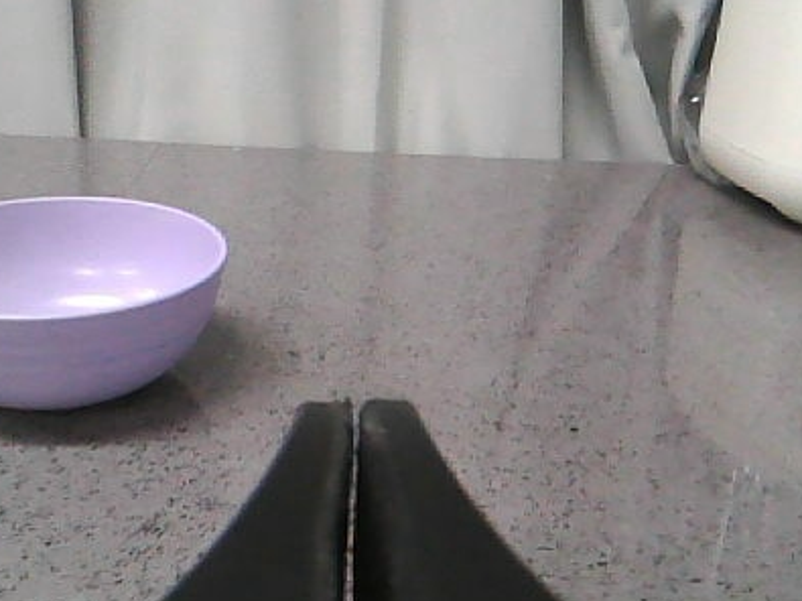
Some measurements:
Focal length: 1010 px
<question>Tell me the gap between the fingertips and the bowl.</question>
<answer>35.4 centimeters</answer>
